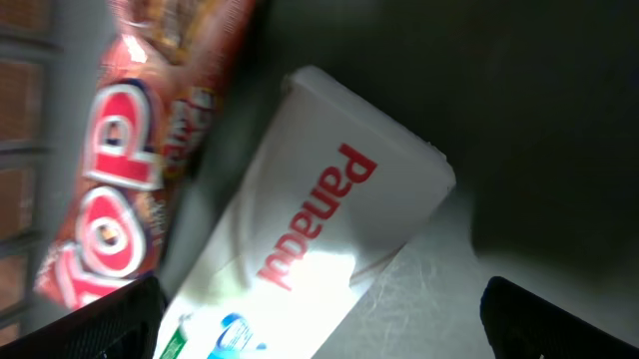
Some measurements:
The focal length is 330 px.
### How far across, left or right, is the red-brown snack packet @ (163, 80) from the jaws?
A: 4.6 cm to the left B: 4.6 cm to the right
A

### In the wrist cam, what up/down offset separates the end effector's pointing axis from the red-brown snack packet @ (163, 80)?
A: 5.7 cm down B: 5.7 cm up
B

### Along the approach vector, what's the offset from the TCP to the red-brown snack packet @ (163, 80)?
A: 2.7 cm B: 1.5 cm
A

